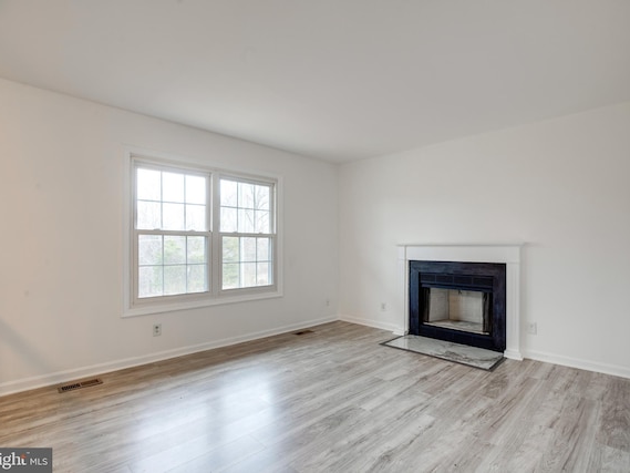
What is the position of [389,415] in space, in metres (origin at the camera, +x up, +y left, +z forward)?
(-1.30, -0.54, 2.38)

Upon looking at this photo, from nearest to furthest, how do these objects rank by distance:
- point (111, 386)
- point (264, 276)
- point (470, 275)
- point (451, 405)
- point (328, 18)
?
point (328, 18) < point (451, 405) < point (111, 386) < point (470, 275) < point (264, 276)

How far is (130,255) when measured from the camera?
11.3ft

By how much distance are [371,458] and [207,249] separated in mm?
2899

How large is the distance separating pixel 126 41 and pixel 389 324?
4283 mm

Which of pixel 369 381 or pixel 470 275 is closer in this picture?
pixel 369 381

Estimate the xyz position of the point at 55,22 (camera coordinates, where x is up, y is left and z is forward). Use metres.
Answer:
(1.29, 1.56, 2.08)

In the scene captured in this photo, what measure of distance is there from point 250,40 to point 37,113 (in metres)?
2.14

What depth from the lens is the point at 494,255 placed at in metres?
3.70

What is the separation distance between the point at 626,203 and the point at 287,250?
379cm

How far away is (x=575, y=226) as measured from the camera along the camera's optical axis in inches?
127

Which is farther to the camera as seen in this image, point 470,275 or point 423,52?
point 470,275

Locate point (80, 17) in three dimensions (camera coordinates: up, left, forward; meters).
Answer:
(1.29, 1.37, 2.02)

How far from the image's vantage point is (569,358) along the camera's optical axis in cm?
324

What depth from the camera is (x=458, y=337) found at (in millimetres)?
3992

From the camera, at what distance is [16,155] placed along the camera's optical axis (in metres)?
2.90

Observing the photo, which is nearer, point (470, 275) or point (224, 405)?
point (224, 405)

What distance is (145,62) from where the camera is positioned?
8.22 ft

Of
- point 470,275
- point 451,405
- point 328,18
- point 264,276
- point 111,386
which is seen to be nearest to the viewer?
point 328,18

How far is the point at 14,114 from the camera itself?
2889 millimetres

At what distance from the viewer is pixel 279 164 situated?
4724 mm

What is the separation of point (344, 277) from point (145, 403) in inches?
133

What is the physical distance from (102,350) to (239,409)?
1.65 m
